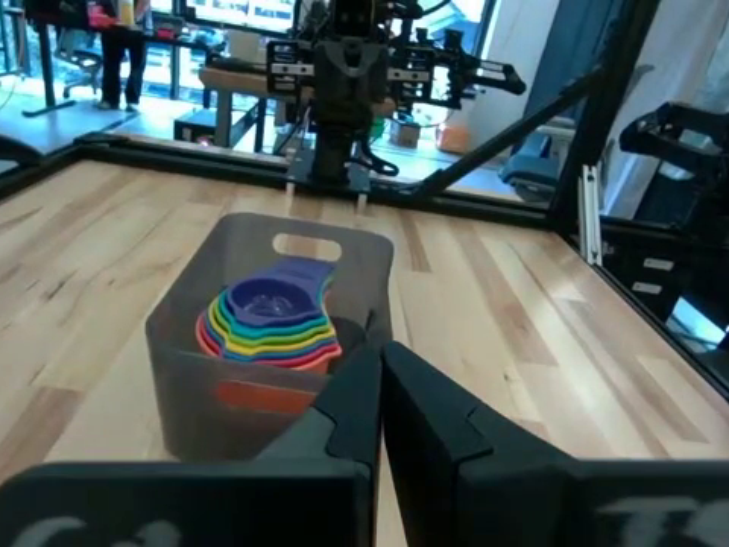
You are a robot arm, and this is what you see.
The distance from the camera to the surface at (309, 444) is 62 mm.
The additional distance from the camera to the surface at (189, 239), beyond the surface at (140, 266), is 72 mm.
In this image, the depth of the surface at (590, 342) is roughly 493 mm.
Going straight from the surface at (67, 318) to the surface at (309, 444) covers 377 mm.
